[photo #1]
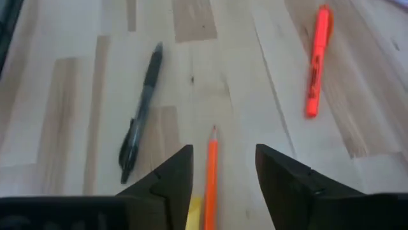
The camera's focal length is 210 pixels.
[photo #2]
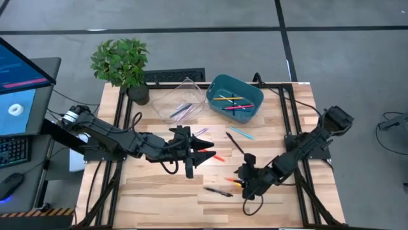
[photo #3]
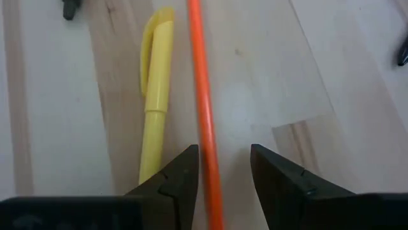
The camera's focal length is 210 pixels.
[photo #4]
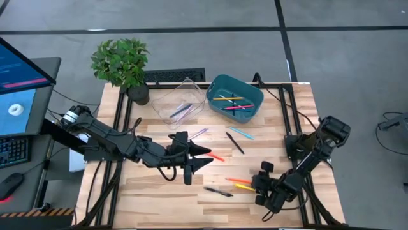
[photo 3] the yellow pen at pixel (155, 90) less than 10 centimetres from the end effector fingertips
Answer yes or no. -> yes
